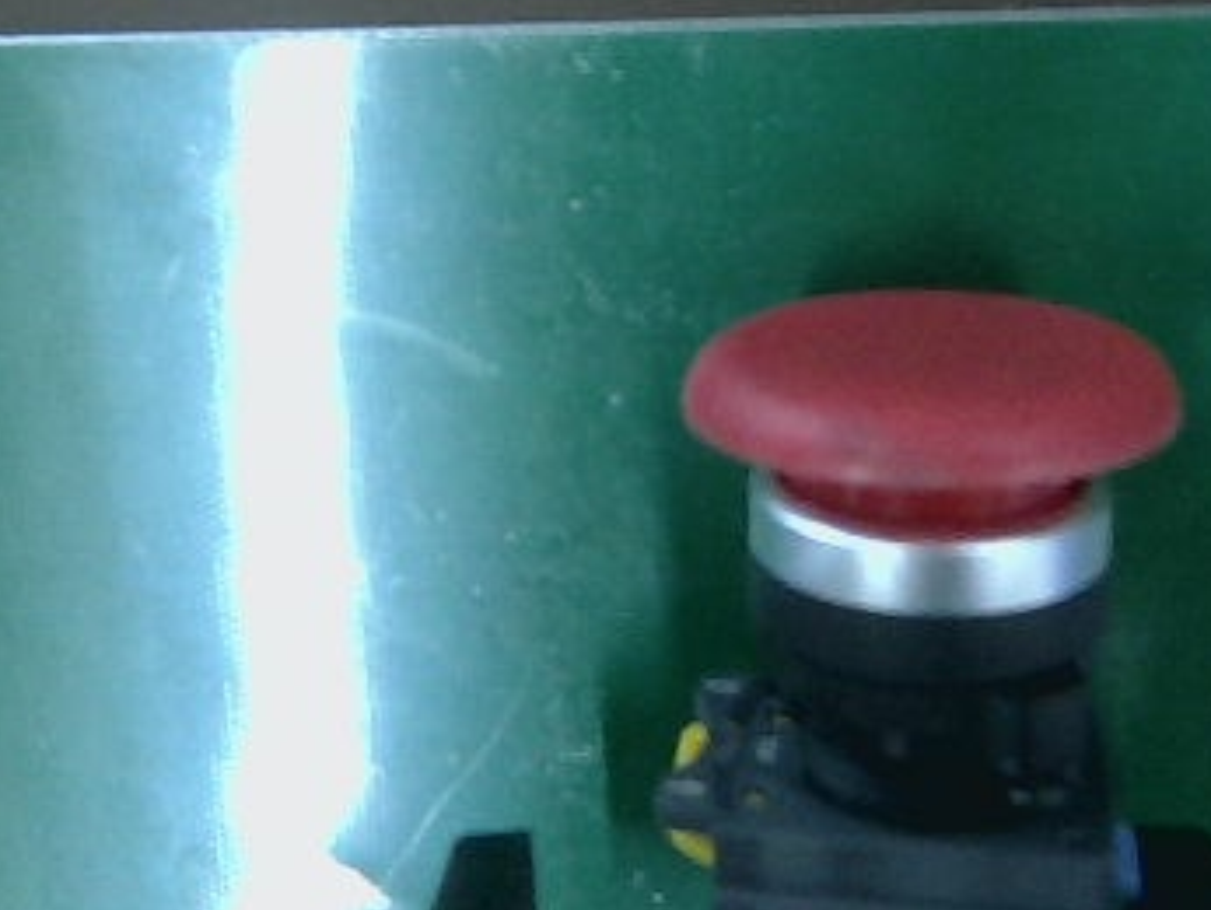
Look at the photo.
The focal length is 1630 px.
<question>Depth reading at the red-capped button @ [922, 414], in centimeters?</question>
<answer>The depth is 13.0 centimeters.</answer>
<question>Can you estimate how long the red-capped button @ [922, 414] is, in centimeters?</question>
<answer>My estimate is 4.1 centimeters.</answer>
